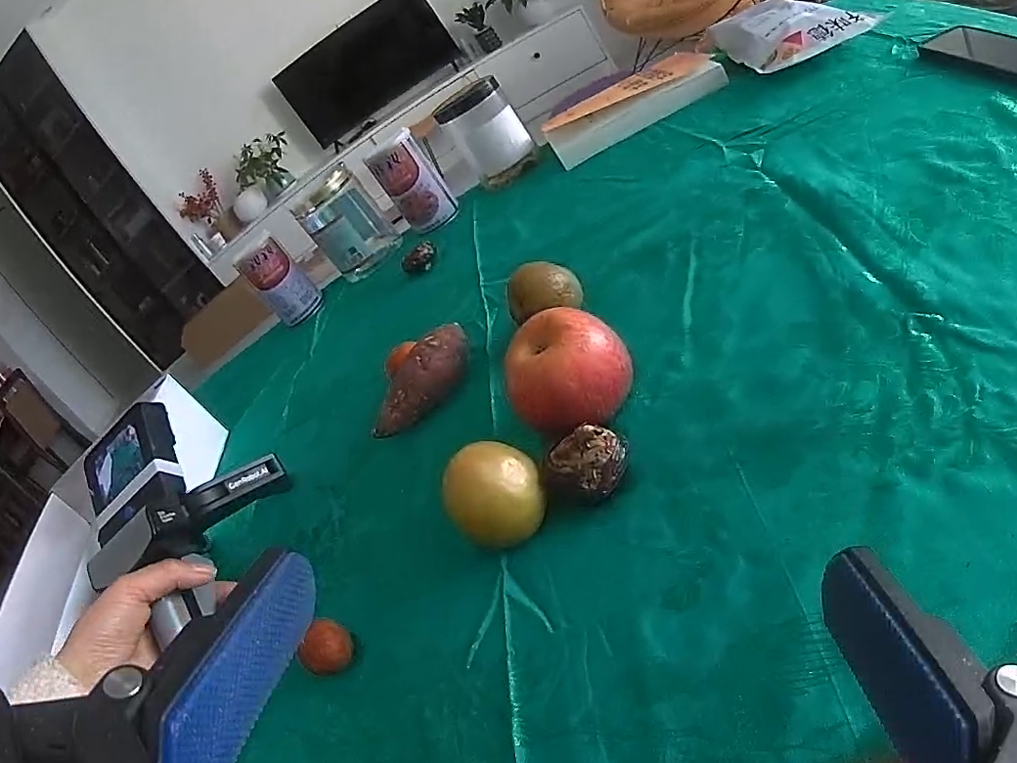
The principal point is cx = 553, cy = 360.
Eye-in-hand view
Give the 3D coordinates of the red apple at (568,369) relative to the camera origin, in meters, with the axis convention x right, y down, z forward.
(0.002, -0.004, 0.293)
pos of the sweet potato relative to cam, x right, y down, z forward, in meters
(-0.089, -0.005, 0.402)
